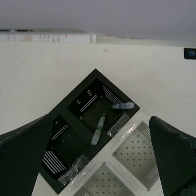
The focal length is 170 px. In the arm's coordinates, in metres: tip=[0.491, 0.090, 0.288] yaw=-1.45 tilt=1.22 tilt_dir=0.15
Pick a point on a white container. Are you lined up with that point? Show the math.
White container: pixel (111, 156)
Where the gripper would land, going straight down: (110, 138)
Error right in the picture ≈ 0.003 m
Error up in the picture ≈ -0.027 m
Picture right, in the arm's axes = (cos(yaw), sin(yaw)) = (cos(-1.45), sin(-1.45)) = (0.121, -0.993)
Picture up, in the arm's axes = (-sin(yaw), cos(yaw)) = (0.993, 0.121)
Move = error right · picture right + error up · picture up = 0.003 · (0.121, -0.993) + (-0.027) · (0.993, 0.121) = (-0.026, -0.006) m
New position = tip + move = (0.491, 0.090) + (-0.026, -0.006) = (0.465, 0.084) m
Length of the move = √((-0.026)² + (-0.006)²) = 0.027 m
Lined up (within 0.02 m)? 0.027 ≥ 0.02, so no
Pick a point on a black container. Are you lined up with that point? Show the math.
Black container: pixel (72, 93)
Where the gripper would land, going straight down: (110, 138)
Error right in the picture ≈ -0.066 m
Error up in the picture ≈ 0.077 m
Picture right, in the arm's axes = (cos(yaw), sin(yaw)) = (cos(-1.45), sin(-1.45)) = (0.121, -0.993)
Picture up, in the arm's axes = (-sin(yaw), cos(yaw)) = (0.993, 0.121)
Move = error right · picture right + error up · picture up = -0.066 · (0.121, -0.993) + 0.077 · (0.993, 0.121) = (0.068, 0.075) m
New position = tip + move = (0.491, 0.090) + (0.068, 0.075) = (0.559, 0.165) m
Length of the move = √(0.068² + 0.075²) = 0.101 m
Lined up (within 0.02 m)? 0.101 ≥ 0.02, so no
